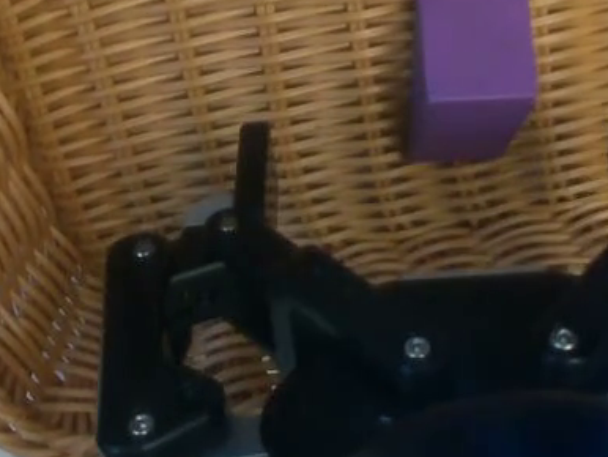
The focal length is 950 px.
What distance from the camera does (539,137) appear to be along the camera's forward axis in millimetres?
295

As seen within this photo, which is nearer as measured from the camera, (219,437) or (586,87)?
(219,437)

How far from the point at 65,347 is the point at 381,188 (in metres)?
0.109

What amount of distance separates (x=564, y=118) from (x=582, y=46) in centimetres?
2.2

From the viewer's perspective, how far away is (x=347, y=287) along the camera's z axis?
0.489ft

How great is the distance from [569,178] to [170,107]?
125 millimetres

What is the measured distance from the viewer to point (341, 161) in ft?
0.973

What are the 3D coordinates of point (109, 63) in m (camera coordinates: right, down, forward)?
(-0.057, -0.048, 0.283)

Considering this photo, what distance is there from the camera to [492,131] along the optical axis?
0.893 ft

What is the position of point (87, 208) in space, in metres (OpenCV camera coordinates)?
(-0.068, -0.006, 0.301)

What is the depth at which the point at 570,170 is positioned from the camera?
30.0cm

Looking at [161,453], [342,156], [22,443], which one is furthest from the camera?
[342,156]

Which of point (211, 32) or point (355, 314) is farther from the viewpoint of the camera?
point (211, 32)

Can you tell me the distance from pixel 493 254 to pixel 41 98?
145mm

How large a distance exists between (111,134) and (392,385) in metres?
0.180

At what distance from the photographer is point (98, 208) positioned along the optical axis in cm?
30.0

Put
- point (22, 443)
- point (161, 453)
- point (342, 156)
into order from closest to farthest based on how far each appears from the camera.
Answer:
point (161, 453) < point (22, 443) < point (342, 156)

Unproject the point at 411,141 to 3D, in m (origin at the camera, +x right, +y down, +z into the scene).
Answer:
(0.032, -0.026, 0.285)

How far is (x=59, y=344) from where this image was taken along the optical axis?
287 millimetres

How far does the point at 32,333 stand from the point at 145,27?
95mm

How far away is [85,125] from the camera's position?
0.949 feet

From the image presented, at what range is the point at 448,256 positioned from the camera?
30.2 centimetres

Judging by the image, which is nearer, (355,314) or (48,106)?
(355,314)
